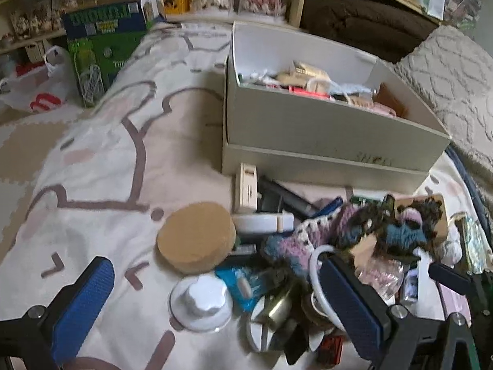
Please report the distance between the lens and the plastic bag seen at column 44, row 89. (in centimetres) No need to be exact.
Around 67 cm
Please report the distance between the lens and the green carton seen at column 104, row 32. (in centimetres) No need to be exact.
Around 56 cm
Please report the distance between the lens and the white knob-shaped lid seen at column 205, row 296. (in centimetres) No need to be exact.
Around 16 cm
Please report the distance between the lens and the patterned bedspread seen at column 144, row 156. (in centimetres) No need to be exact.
Around 28 cm
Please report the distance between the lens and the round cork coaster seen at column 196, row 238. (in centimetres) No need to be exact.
Around 20 cm
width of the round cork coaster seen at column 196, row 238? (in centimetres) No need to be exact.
Around 6 cm
